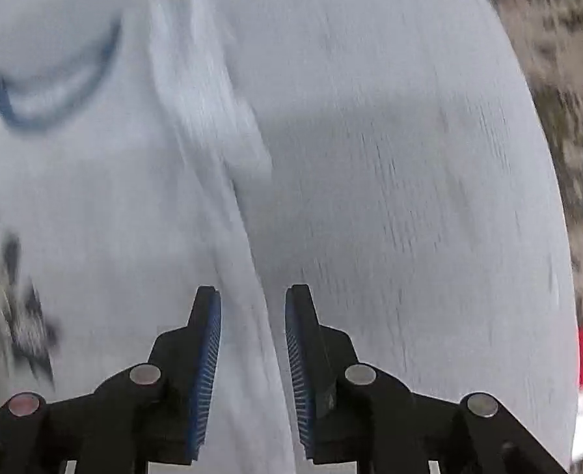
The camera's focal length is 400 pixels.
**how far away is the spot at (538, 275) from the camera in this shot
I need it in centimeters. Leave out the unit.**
21.9

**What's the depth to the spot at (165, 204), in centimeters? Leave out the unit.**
23.3

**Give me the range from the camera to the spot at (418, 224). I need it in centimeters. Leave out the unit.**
21.3

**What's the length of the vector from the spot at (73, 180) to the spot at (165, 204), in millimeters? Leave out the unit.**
80

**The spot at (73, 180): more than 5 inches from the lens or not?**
yep

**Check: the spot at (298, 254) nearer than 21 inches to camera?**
yep

